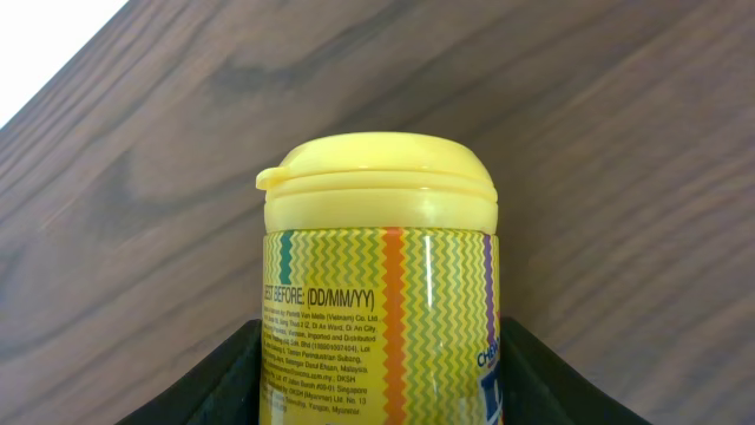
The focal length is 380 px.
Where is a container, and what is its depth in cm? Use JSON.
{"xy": [381, 342], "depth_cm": 6.5}
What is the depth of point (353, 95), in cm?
13.3
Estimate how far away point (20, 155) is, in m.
0.183
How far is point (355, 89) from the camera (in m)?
0.133
